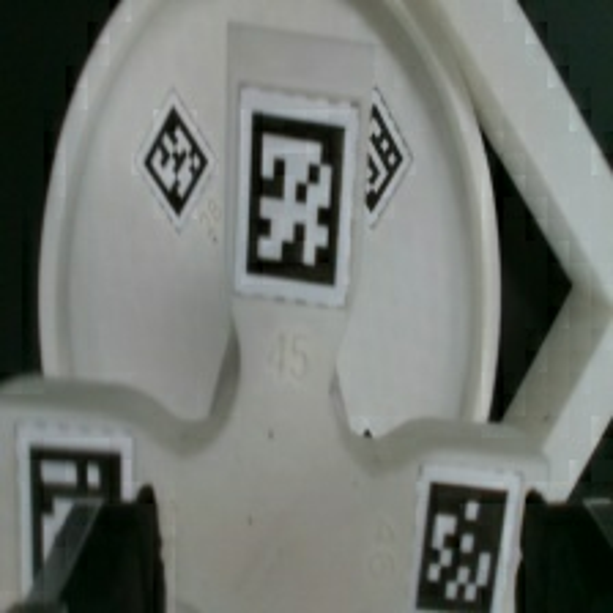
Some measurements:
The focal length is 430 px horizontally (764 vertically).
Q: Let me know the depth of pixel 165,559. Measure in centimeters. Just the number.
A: 9.7
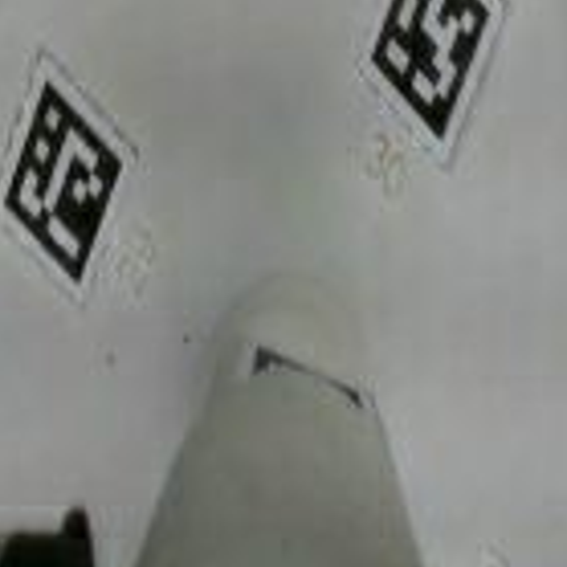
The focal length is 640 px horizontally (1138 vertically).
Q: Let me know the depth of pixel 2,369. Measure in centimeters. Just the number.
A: 15.5
